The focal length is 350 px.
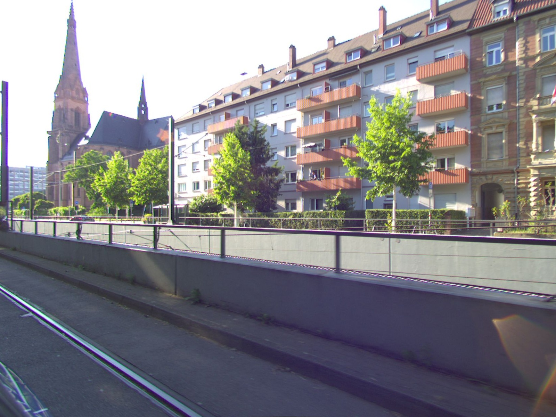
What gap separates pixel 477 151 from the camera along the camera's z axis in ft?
86.5

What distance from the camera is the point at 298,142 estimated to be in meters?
38.5

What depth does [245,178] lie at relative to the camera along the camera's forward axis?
31.0m

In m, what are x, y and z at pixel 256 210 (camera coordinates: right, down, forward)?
(-2.28, 0.25, 38.30)

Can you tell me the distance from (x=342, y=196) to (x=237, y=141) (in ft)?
35.0

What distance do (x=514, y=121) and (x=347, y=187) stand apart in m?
14.0

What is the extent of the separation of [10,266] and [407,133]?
20.3 metres

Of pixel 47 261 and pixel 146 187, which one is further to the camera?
pixel 146 187

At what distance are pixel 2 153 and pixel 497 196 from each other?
37.1 meters

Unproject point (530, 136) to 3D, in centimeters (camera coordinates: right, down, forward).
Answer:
(1777, -494, 2392)

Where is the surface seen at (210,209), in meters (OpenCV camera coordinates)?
(-8.36, 0.09, 43.32)

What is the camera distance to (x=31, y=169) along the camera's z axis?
42.9m

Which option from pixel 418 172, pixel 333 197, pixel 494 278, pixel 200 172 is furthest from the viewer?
pixel 200 172

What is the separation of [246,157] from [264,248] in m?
18.0

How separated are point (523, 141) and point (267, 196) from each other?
2259 cm

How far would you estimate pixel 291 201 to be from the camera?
129ft

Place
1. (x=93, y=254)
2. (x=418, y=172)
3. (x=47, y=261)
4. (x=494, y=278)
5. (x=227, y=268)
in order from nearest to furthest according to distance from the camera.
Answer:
1. (x=93, y=254)
2. (x=494, y=278)
3. (x=47, y=261)
4. (x=227, y=268)
5. (x=418, y=172)

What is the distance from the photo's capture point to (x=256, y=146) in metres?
35.7

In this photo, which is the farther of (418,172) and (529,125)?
(529,125)

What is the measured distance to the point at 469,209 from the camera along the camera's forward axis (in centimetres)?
2500

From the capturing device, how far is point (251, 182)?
35322 mm

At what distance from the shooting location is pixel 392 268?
11.4 metres

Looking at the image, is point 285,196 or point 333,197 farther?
point 285,196
